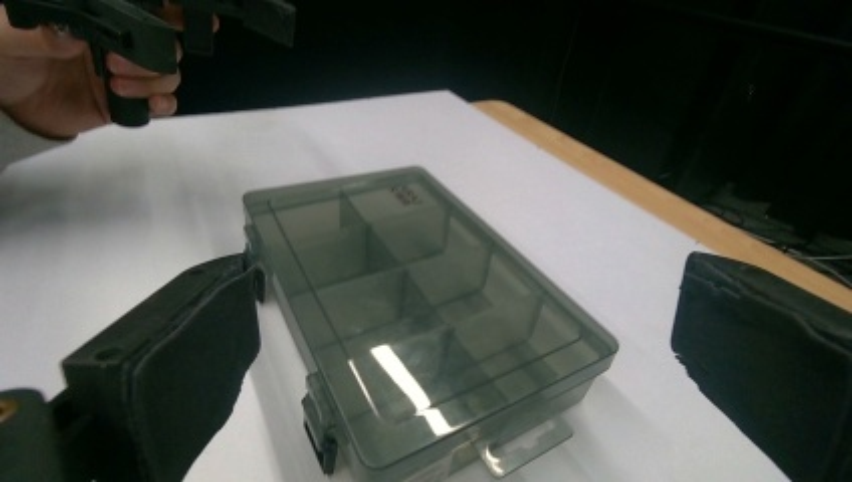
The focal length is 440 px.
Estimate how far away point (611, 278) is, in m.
0.323
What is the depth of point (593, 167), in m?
0.515
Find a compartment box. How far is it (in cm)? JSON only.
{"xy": [453, 352], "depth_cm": 20.1}
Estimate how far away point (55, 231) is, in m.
0.305
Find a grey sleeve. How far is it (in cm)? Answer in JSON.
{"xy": [23, 145], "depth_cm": 30.3}
